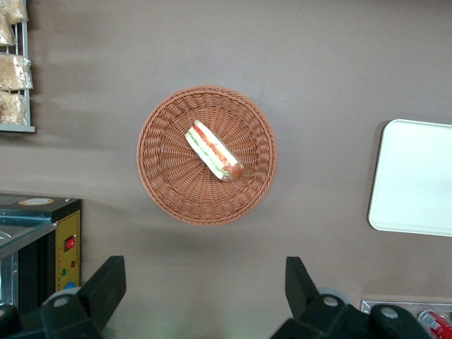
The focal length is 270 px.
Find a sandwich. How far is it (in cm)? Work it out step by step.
Position in the image: (214, 151)
Endpoints: (202, 160), (222, 143)
Size in pixels = sqrt((222 - 202)^2 + (160 - 143)^2) = 26 px
Real size: about 5.0 cm
Distance = focal length * real size / size in pixels = 270 * 5.0 / 26 = 51.9 cm
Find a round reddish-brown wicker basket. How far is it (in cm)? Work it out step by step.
Position in the image: (169, 191)
Endpoints: (157, 106), (256, 205)
Size in pixels = sqrt((256 - 157)^2 + (205 - 106)^2) = 140 px
Real size: about 29.0 cm
Distance = focal length * real size / size in pixels = 270 * 29.0 / 140 = 55.9 cm
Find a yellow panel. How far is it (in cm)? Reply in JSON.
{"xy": [67, 244], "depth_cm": 56.7}
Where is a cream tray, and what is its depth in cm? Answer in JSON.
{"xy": [417, 176], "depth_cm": 64.3}
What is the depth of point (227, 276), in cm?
66.1
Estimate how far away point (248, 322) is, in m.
0.678
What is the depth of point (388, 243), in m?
0.666
